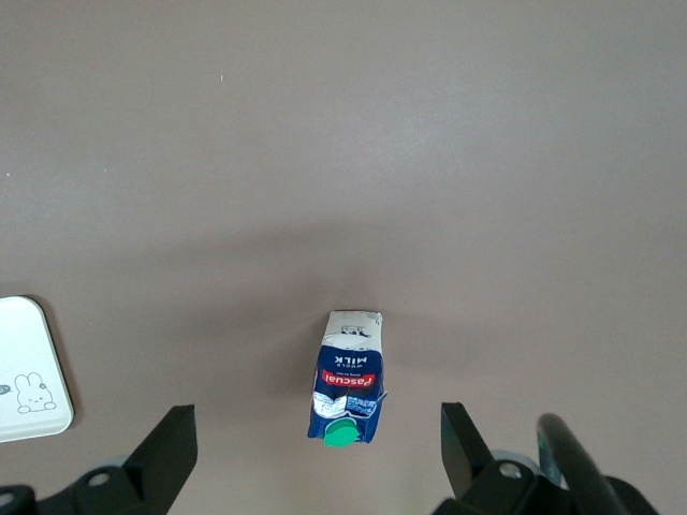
### I'm wondering whether the milk is less wide than 4 centimetres. Reply YES or NO.
NO

### Tell me the distance from the viewpoint to the milk. Answer in cm. No need to be exact. Write numbers in words.
forty-four centimetres

